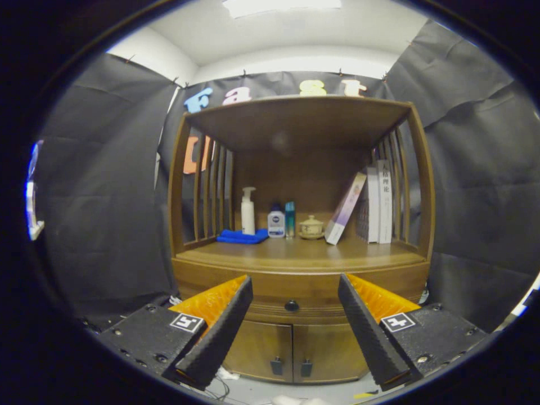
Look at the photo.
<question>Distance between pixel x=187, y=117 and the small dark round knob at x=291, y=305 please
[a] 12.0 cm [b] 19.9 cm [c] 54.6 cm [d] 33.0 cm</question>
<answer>c</answer>
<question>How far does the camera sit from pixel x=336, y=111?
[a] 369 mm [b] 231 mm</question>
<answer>a</answer>
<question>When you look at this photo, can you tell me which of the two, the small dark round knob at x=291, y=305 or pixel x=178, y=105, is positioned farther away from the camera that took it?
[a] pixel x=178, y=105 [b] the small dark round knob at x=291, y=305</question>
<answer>a</answer>
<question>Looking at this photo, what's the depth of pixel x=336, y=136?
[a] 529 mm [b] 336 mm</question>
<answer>a</answer>
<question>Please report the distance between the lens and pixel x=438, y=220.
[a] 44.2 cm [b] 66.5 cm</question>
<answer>b</answer>
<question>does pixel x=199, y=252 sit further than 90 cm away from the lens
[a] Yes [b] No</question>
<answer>b</answer>
